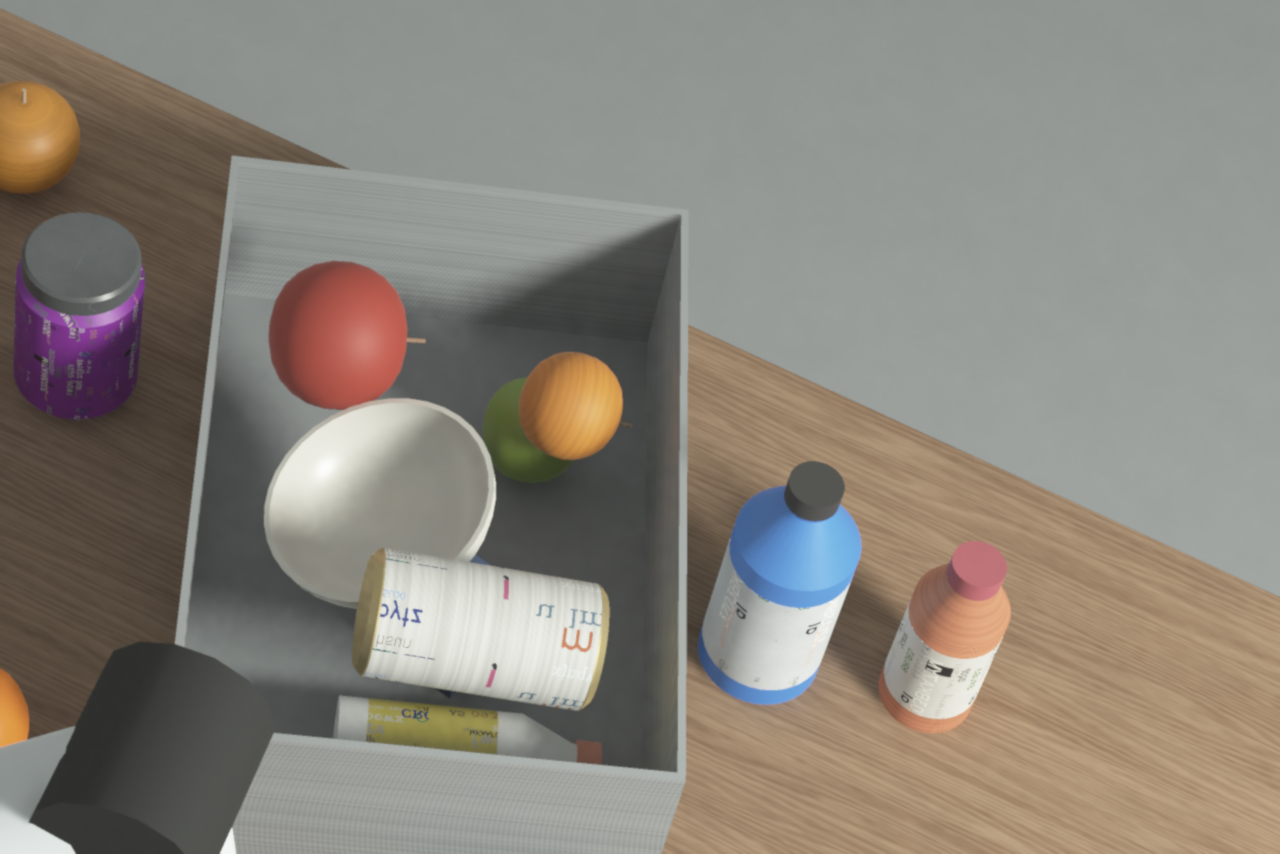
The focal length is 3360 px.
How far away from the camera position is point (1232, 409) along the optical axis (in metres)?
3.198

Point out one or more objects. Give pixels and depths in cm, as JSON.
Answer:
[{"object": "bottle", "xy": [780, 588], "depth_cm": 178.0}, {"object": "jar", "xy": [78, 316], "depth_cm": 183.4}]

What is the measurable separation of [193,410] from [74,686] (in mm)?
199

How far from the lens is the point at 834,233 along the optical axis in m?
3.251

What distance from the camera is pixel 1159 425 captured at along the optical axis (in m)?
3.171

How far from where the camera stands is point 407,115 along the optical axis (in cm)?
325.2

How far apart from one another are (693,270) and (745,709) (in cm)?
136.4

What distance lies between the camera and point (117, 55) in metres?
3.238

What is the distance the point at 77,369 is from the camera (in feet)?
6.116

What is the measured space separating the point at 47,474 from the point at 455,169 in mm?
1375

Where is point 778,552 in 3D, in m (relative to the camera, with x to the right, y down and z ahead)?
(0.073, 0.066, 1.774)

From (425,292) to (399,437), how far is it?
165 mm

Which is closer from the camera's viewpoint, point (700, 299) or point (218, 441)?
point (218, 441)

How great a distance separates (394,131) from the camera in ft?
10.620

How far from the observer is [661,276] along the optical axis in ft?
6.425

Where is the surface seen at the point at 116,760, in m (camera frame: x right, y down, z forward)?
(-0.196, 0.125, 1.257)

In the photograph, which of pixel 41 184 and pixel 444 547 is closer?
pixel 444 547

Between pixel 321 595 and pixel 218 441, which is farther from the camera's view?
pixel 218 441
